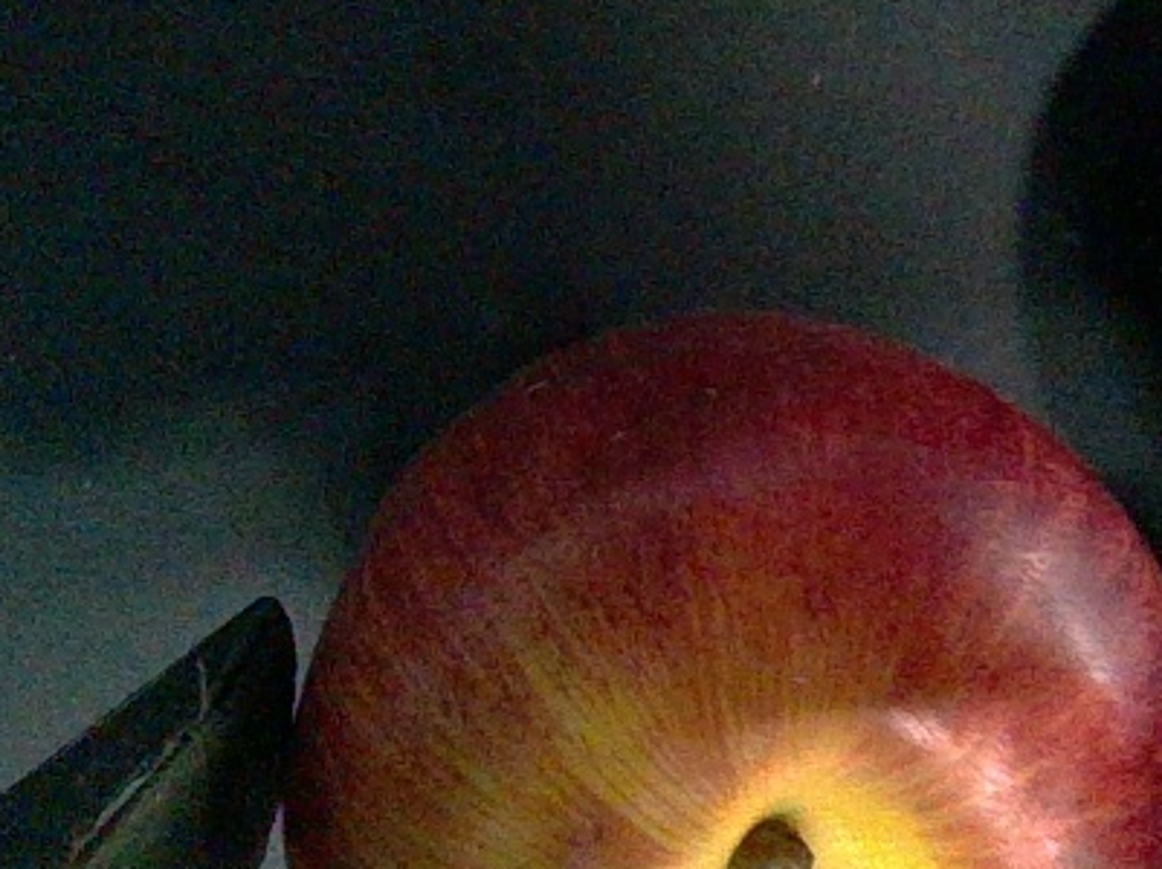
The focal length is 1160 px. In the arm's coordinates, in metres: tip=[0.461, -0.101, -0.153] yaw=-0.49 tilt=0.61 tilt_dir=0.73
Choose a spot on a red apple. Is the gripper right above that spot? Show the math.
Red apple: at (749, 696)
Where the gripper would land: (763, 649)
Gap right in the picture ≈ -0.009 m
Gap up in the picture ≈ 0.003 m
Picture right, in the arm's axes = (cos(yaw), sin(yaw)) = (cos(-0.49), sin(-0.49)) = (0.882, -0.471)
Picture up, in the arm's axes = (-sin(yaw), cos(yaw)) = (0.471, 0.882)
Move = gap right × picture right + gap up × picture up = -0.009 × (0.882, -0.471) + 0.003 × (0.471, 0.882) = (-0.007, 0.007) m
Target = tip + move = (0.461, -0.101) + (-0.007, 0.007) = (0.454, -0.094) m
Distance to move = √((-0.007)² + 0.007²) = 0.010 m
Lined up (within 0.02 m)? 0.010 < 0.02, so yes
